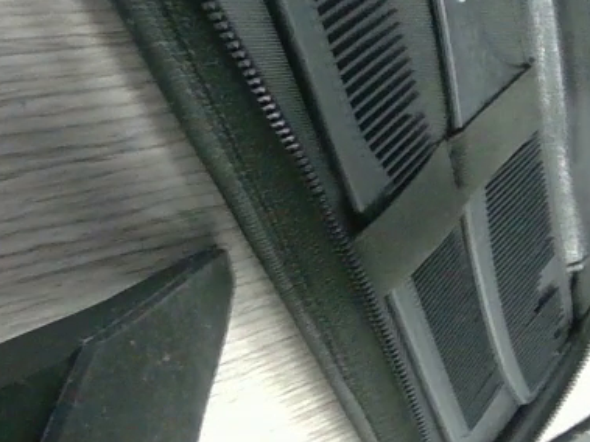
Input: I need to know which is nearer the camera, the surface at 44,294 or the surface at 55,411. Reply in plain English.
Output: The surface at 55,411.
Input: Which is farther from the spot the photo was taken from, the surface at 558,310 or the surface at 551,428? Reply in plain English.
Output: The surface at 551,428 is deeper.
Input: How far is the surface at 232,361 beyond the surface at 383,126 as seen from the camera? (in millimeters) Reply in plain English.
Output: That's about 31 mm.
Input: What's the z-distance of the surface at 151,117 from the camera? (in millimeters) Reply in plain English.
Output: I'd say 137 mm.
